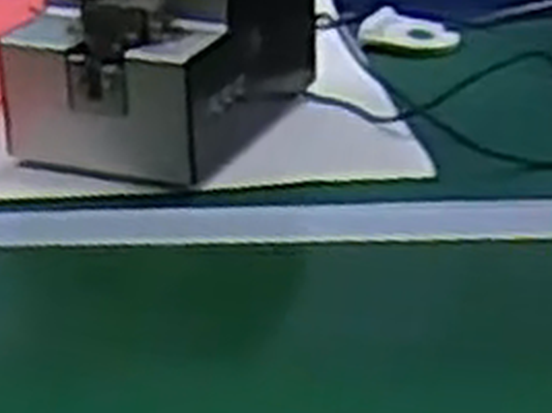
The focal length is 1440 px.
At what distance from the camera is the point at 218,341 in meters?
1.25

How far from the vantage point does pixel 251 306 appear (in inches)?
49.03

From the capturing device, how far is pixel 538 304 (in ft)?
3.88

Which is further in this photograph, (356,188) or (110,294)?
(110,294)

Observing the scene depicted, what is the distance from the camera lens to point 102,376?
124.5 cm

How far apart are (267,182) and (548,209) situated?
0.16 m

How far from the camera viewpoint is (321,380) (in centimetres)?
124.5

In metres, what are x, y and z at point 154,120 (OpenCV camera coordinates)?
(-0.068, -0.048, 0.802)

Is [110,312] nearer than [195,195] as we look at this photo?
No

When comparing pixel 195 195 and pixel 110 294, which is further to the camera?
pixel 110 294

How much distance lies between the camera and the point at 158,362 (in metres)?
1.25

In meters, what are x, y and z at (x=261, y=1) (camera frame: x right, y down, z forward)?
(-0.009, -0.121, 0.850)

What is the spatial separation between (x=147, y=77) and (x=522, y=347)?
0.52m

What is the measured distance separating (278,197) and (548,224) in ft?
0.48

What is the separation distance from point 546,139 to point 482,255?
325 mm

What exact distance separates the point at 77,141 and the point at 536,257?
1.601 feet

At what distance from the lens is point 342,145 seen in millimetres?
867

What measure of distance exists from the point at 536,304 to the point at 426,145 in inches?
13.94

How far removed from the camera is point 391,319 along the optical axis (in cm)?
123.1

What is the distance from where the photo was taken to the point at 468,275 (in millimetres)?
1209

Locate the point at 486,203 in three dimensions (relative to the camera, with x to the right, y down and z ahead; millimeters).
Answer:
(117, -2, 814)
